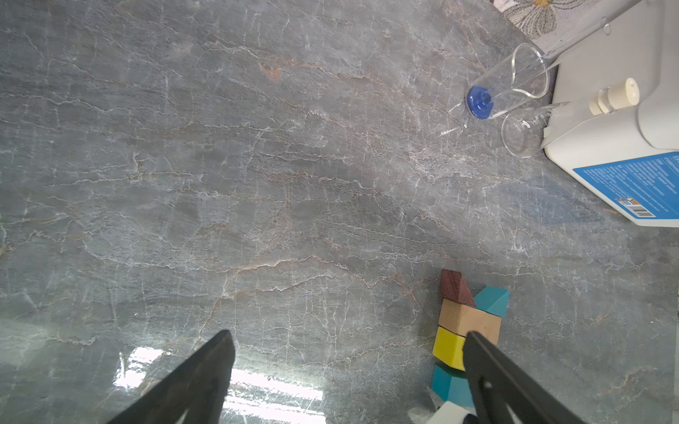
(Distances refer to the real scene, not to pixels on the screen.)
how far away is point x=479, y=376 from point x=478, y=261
Around 25.1 centimetres

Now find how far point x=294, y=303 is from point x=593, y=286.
Around 47.2 centimetres

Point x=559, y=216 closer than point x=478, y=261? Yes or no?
No

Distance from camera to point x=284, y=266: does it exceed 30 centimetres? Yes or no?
No

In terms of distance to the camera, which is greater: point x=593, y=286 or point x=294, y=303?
Point x=593, y=286

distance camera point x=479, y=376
Around 8.1 centimetres

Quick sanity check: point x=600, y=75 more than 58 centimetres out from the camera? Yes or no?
No

